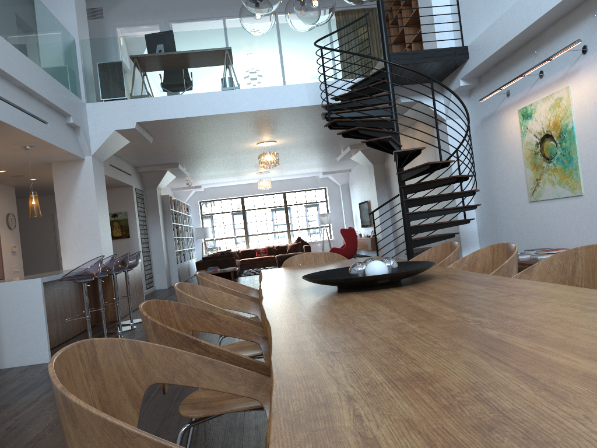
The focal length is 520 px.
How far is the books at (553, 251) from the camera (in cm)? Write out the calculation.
Opposite edges: (535, 252), (567, 249)
Actual size ≈ 36.7 cm
Size in the image = √((567 − 535)² + (252 − 249)²) = 32 px
Distance = focal length × actual size / size in the image = 520 × 36.7 / 32 = 596.4 cm
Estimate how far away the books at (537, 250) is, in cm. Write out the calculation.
Opposite edges: (524, 252), (553, 249)
Actual size ≈ 35.3 cm
Size in the image = √((553 − 524)² + (252 − 249)²) = 29 px
Distance = focal length × actual size / size in the image = 520 × 35.3 / 29 = 633.0 cm
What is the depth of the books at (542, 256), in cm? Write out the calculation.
Opposite edges: (530, 256), (556, 253)
Actual size ≈ 28.3 cm
Size in the image = √((556 − 530)² + (256 − 253)²) = 26 px
Distance = focal length × actual size / size in the image = 520 × 28.3 / 26 = 566.0 cm
